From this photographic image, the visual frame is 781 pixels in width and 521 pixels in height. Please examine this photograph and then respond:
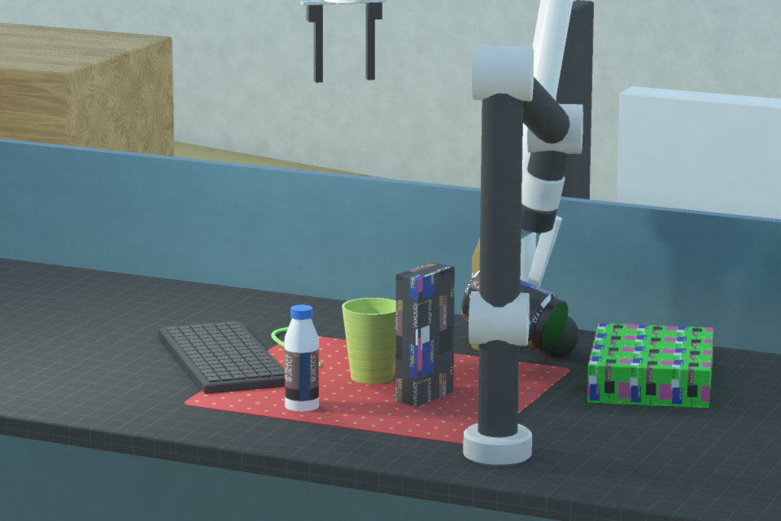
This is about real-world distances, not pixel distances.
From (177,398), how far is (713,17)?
383.8 centimetres

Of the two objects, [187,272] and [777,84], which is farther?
[777,84]

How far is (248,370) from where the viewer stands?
12.583ft

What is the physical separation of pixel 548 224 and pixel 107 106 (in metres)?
2.574

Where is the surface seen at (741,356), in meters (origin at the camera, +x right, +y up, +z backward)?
(0.527, -0.144, -3.973)

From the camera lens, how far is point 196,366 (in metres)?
3.864

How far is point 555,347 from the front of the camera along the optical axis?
12.909ft

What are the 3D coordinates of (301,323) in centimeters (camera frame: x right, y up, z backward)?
(-12.4, -8.8, -368.6)

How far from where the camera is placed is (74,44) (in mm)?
6331

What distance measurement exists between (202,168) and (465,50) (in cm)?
340.0

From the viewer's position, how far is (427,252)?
439.0cm

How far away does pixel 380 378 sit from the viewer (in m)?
3.831

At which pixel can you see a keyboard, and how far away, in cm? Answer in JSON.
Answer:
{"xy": [223, 356], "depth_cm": 390.1}

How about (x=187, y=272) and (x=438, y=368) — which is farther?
(x=187, y=272)

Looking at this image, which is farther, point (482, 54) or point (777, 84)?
point (777, 84)

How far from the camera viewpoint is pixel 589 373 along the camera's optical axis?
3741 millimetres

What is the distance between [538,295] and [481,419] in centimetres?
37.3

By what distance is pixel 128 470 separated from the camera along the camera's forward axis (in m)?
4.736
